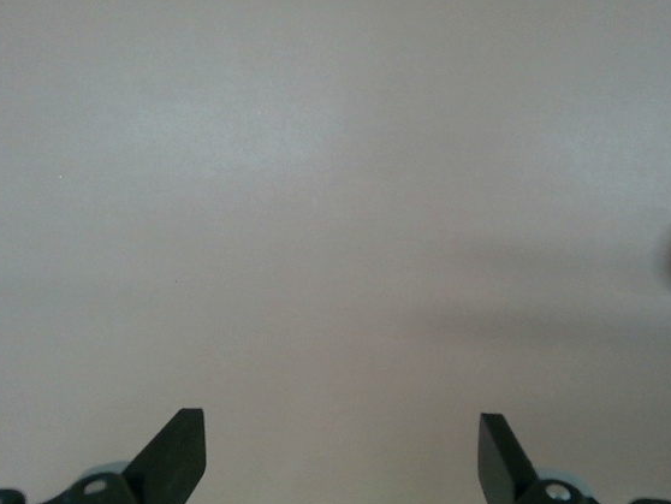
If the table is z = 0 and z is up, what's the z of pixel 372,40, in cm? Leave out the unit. 0.0
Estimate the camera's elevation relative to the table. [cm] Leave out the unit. 63.2
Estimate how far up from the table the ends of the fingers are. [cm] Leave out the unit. 47.9
